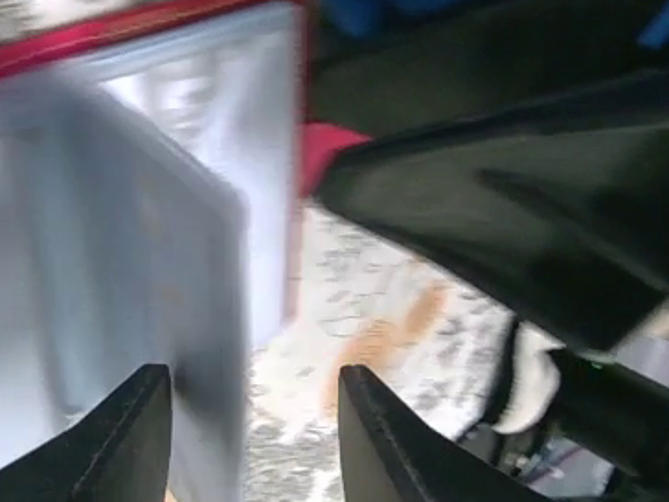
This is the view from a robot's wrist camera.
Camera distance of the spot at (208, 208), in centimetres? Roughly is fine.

12 centimetres

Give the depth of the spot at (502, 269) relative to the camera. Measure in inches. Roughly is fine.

7 inches

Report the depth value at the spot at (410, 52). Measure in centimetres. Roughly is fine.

20 centimetres

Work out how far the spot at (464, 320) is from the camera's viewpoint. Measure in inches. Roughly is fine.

15 inches

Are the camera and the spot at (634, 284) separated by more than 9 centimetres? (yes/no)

yes

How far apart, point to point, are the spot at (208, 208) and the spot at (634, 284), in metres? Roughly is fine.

0.11 metres

